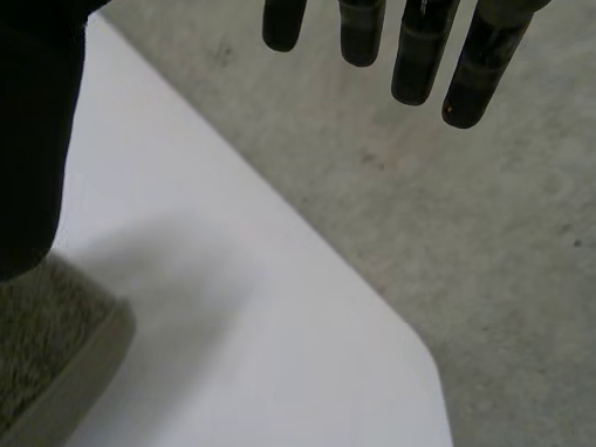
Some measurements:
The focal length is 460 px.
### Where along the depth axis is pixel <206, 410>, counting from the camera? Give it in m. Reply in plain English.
0.24 m or so.

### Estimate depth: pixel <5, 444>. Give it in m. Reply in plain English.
Around 0.15 m.

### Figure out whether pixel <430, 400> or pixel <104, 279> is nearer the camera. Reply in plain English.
Pixel <104, 279>, I think.

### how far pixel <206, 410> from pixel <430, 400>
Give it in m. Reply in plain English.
Roughly 0.31 m in a straight line.

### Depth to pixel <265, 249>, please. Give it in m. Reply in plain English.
It's about 0.43 m away.

